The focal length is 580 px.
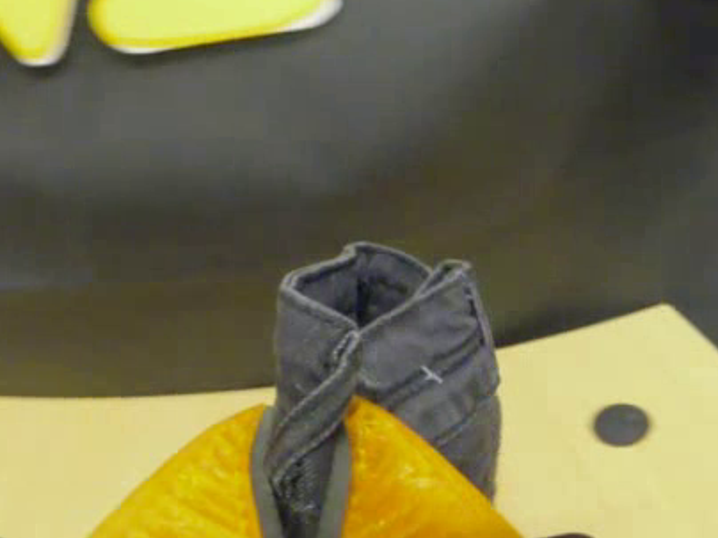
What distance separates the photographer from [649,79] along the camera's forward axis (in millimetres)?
336

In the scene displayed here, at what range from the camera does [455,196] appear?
354 mm

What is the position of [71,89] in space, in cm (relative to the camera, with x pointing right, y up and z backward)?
(-15.7, 10.7, -26.7)

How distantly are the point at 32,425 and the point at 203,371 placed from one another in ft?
0.424

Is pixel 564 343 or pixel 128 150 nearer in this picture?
pixel 128 150

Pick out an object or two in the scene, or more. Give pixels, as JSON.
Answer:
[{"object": "jeans", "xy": [381, 324]}]

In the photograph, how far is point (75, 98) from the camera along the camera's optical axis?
270 mm

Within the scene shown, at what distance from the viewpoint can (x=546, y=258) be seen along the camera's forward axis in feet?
1.304

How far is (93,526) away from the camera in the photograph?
0.868 ft

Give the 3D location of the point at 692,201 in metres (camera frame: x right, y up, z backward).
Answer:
(0.273, 0.048, -0.405)

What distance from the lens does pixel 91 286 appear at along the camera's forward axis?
13.33 inches

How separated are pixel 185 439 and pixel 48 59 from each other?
0.268 metres

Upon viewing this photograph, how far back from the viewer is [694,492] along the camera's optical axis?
0.265 metres

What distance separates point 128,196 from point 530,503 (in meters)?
0.302

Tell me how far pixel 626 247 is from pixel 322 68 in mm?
283

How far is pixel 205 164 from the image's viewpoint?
306 mm
